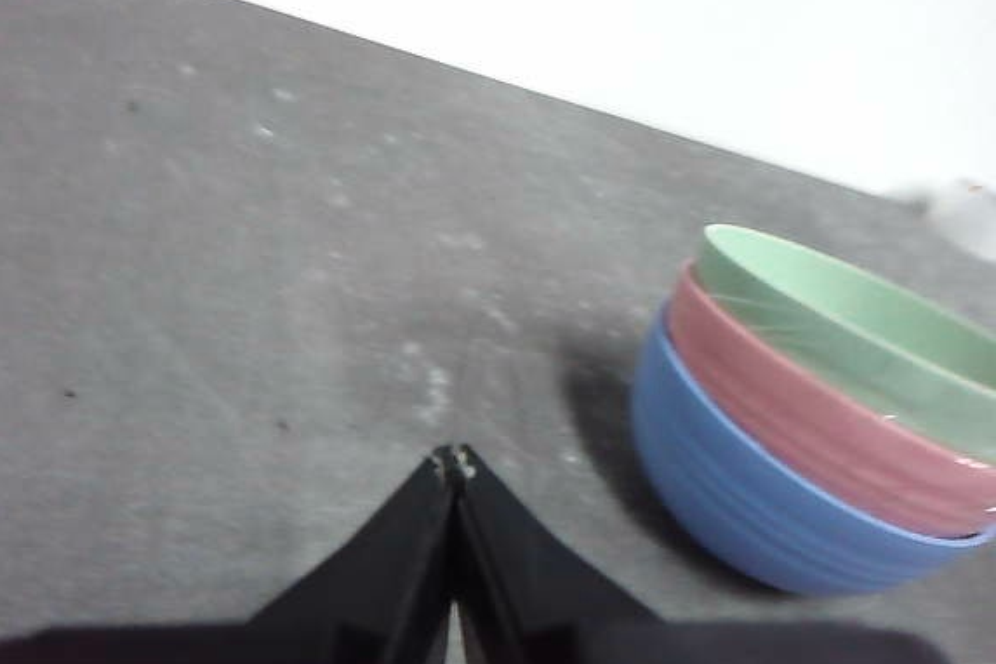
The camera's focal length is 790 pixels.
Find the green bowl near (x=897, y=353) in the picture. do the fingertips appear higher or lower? lower
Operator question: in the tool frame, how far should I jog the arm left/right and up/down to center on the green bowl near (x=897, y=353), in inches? 5.3 to the right, 1.0 down
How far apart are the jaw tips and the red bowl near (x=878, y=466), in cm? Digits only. 18.2
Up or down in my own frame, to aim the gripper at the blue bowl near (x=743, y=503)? down
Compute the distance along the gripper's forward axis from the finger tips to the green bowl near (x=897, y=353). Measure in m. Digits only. 0.106
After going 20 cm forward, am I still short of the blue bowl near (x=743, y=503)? no
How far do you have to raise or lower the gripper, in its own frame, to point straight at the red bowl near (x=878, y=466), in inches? 2.5 down
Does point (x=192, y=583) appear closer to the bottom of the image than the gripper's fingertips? yes
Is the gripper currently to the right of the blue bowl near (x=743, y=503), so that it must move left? no
